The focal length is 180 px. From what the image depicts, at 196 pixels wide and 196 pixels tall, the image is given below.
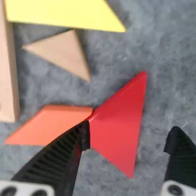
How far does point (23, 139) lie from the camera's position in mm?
147

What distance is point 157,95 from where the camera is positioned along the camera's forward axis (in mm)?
133

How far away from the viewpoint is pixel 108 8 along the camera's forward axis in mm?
102

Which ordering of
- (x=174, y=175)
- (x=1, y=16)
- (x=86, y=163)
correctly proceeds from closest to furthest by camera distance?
(x=174, y=175), (x=1, y=16), (x=86, y=163)

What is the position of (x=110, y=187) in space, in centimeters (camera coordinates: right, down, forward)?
(1.2, 8.6, 17.7)

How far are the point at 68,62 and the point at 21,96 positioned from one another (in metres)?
0.05

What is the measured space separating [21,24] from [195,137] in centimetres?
15.2

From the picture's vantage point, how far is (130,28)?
11.5 centimetres

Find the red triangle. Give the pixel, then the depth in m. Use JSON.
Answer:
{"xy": [120, 127], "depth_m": 0.140}

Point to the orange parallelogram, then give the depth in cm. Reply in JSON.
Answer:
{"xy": [49, 123], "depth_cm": 13.9}

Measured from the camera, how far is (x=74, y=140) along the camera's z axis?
0.343 feet

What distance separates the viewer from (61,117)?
0.14m

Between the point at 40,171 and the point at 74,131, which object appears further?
the point at 74,131

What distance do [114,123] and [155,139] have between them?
0.130ft

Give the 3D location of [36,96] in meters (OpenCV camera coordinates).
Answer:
(-0.046, -0.001, 0.139)

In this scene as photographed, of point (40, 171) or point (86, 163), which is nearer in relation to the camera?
point (40, 171)

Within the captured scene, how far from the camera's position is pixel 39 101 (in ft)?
0.46

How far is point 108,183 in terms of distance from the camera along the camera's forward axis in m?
0.17

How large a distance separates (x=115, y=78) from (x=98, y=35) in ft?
0.10
